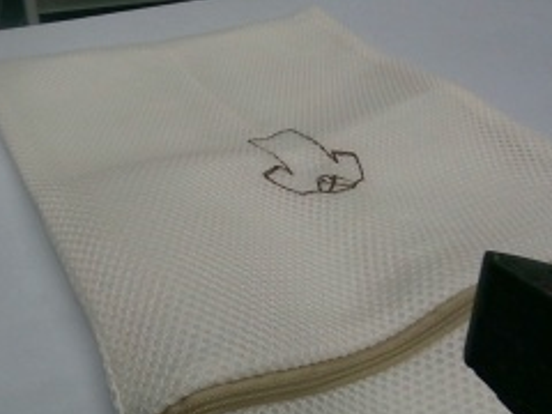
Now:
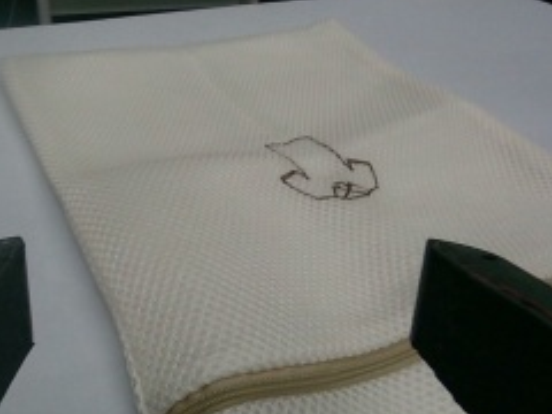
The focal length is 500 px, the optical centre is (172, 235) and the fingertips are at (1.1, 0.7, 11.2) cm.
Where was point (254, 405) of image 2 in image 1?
out of view
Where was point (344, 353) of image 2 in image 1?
[329, 355]
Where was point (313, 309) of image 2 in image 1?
[297, 310]
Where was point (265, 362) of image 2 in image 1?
[246, 370]
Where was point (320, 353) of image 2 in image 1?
[304, 356]
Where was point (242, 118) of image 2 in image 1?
[224, 113]
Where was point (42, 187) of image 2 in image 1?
[21, 196]
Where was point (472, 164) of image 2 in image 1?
[461, 150]
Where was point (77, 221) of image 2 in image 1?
[54, 231]
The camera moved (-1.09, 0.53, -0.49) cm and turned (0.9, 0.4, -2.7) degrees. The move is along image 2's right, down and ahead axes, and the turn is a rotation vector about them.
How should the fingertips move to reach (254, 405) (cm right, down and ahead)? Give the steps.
In image 1: out of view, so can't triangulate
Depth ≈ 17.3 cm
Right of the camera = (x - centre x) * depth / focal length = (254 - 172) * 17.3 / 500 = 2.8 cm
Down from the camera = (y - centre y) * depth / focal length = (405 - 235) * 17.3 / 500 = 5.9 cm
From the fingertips = (right, down, depth) - fingertips = (2.8, 5.9, 17.3) - (1.1, 0.7, 11.2) = (1.7, 5.2, 6.1) cm
Would the fingertips close on that exact spot? no
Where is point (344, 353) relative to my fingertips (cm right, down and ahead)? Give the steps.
In image 1: (329, 355)
Lens distortion: small
Corrected for the turn = (329, 355) rotated by (-0.9, -0.4, 2.7) degrees = (320, 370)
Disparity in x = 320 - 344 = -24 px
Pixels from centre = 320 - 172 = 148 px
Depth = (focal length * move right - pixels from centre * move ahead) / disparity = (500 * (-1.09) - 148 * (-0.49)) / (-24) = (-545 - (-72.52)) / (-24) = -472.48 / (-24) = 19.7 cm
Right of the camera = (x - centre x) * depth / focal length = (344 - 172) * 19.7 / 500 = 6.8 cm
Down from the camera = (y - centre y) * depth / focal length = (353 - 235) * 19.7 / 500 = 4.6 cm
From the fingertips = (right, down, depth) - fingertips = (6.8, 4.6, 19.7) - (1.1, 0.7, 11.2) = (5.7, 3.9, 8.5) cm
Would the fingertips close on that exact spot? no
